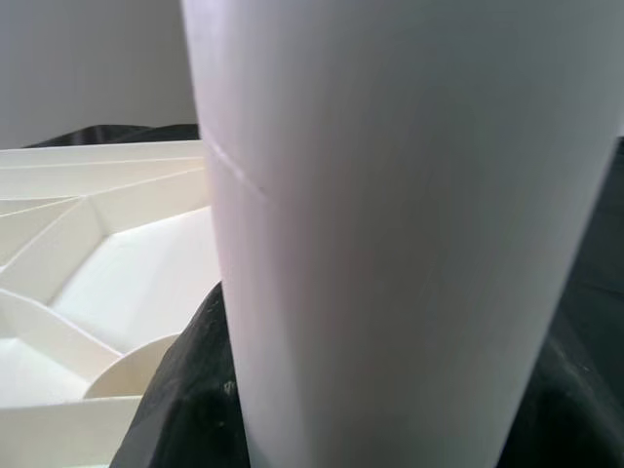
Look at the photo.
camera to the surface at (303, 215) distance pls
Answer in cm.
5.3

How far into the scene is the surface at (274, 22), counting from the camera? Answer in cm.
4.5

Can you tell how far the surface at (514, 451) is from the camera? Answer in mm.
61

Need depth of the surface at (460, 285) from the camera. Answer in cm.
5.2

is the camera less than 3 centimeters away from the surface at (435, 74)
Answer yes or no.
no

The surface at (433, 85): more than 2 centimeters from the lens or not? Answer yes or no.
yes

